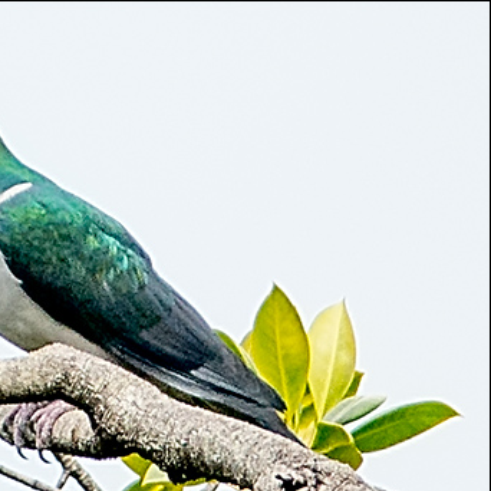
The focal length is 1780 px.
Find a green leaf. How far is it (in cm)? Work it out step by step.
Pixel: (282, 349)
Opposite edges: (273, 286), (293, 415)
Apparent span = √((293 − 273)² + (415 − 286)²) = 131 px
Physical span ≈ 9.0 cm
Distance = focal length × physical span ÷ apparent span = 1780 × 9.0 ÷ 131 = 122.3 cm
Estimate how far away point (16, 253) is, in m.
1.253
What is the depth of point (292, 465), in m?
0.801
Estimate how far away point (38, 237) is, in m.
1.257
